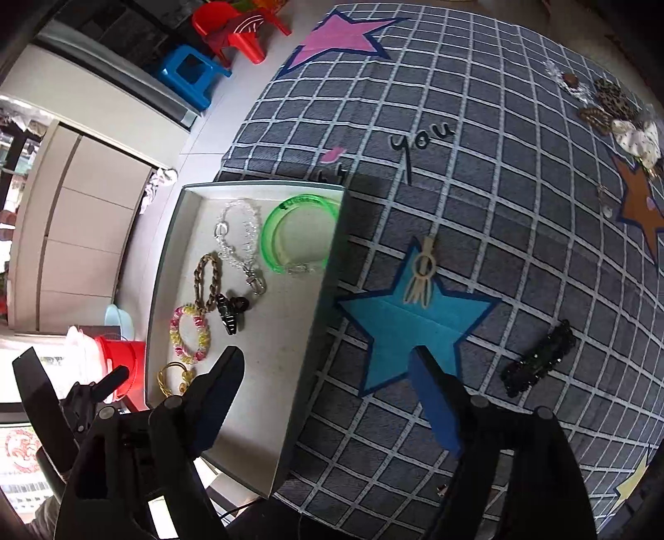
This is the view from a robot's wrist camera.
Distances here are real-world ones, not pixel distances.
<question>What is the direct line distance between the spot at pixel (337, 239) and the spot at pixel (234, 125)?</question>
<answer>1264 millimeters</answer>
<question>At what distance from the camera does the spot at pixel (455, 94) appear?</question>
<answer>187 millimeters</answer>
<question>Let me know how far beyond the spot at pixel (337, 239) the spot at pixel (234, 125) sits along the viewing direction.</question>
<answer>878 millimeters</answer>
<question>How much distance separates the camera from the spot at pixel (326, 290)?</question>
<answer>190 millimeters</answer>
